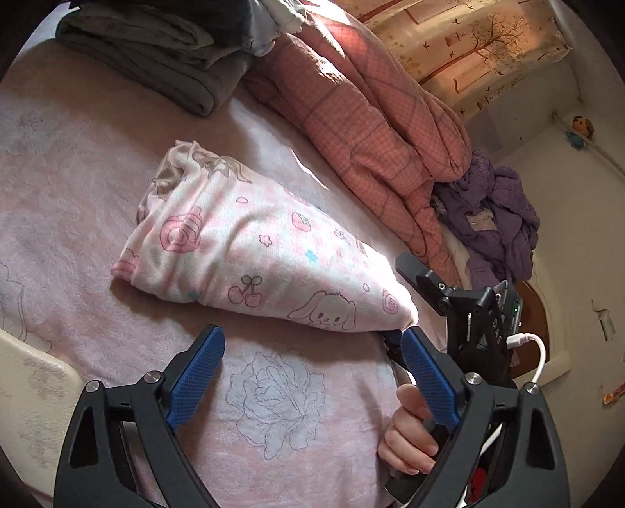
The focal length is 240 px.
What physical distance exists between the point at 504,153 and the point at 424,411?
6.733ft

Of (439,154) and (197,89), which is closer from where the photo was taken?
(197,89)

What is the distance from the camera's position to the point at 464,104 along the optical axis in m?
1.018

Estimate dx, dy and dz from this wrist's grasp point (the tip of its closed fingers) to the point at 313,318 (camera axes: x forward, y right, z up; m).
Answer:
(0.029, 0.002, -0.004)

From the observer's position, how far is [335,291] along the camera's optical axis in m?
0.166

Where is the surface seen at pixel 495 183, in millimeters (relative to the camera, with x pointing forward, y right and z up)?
(543, 562, 237)

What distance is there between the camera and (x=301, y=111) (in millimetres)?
348

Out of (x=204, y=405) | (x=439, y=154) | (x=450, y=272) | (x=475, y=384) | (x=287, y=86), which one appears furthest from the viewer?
(x=450, y=272)

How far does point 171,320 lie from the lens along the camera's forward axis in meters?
0.106

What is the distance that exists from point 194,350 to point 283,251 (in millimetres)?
79

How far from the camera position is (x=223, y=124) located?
228 millimetres

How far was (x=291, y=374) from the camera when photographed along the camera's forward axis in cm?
14.7

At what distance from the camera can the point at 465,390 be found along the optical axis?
66mm

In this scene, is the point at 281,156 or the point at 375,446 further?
the point at 281,156

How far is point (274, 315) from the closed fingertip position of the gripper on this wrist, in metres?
0.027

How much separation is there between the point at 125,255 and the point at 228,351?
76mm

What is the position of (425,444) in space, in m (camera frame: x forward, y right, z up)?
(0.128, 0.087, -0.140)

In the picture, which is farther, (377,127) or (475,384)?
(377,127)

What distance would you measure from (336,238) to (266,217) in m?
0.075

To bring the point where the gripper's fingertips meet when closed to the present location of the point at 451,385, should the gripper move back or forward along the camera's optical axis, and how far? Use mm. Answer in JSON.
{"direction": "back", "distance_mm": 61}

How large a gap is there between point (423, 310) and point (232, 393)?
406 mm

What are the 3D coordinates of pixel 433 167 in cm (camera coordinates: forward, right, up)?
(49.5, 29.4, 22.6)

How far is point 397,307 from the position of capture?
218mm

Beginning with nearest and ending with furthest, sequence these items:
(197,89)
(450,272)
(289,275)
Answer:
(289,275) < (197,89) < (450,272)

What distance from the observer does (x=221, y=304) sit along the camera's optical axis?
0.396ft

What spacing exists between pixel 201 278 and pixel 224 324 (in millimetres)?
35

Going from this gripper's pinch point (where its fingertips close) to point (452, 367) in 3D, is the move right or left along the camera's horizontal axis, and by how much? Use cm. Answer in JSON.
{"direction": "right", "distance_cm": 5.8}
